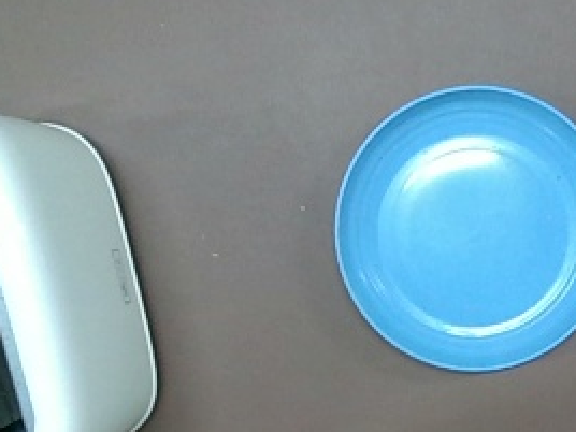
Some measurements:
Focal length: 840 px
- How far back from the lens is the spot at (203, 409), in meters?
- 0.628 m
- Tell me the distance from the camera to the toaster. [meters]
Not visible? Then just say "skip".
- 0.486 m
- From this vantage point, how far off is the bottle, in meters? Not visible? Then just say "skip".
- skip
